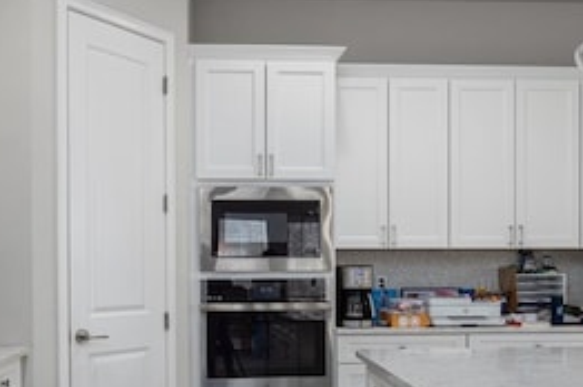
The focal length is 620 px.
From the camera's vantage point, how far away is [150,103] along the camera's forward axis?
3.29m

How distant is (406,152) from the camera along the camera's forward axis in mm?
4025

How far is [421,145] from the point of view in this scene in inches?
159

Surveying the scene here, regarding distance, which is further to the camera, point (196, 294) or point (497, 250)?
point (497, 250)

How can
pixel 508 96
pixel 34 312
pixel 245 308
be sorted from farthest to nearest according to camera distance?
pixel 508 96
pixel 245 308
pixel 34 312

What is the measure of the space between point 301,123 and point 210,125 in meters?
0.53

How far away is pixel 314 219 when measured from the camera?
3.60 meters

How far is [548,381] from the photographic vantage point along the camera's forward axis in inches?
71.2

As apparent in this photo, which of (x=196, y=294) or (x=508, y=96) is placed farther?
(x=508, y=96)

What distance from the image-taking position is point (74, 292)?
2.79 meters

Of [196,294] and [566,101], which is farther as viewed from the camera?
[566,101]

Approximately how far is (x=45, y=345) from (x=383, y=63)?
295cm

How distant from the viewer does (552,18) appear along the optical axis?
4.70 meters

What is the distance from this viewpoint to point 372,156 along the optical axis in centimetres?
399

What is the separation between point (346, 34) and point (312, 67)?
2.78ft

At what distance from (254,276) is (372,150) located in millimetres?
1147

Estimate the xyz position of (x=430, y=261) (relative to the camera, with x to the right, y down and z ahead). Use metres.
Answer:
(0.94, 0.49, 4.27)

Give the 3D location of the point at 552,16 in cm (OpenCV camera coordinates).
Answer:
(182, -120, 470)

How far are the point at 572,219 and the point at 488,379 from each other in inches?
102

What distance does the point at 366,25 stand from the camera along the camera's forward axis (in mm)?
4531

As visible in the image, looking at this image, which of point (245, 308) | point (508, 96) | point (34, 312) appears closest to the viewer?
point (34, 312)

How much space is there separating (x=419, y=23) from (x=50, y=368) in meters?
3.38

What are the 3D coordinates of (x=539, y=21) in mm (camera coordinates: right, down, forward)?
(1725, -1172, 4688)
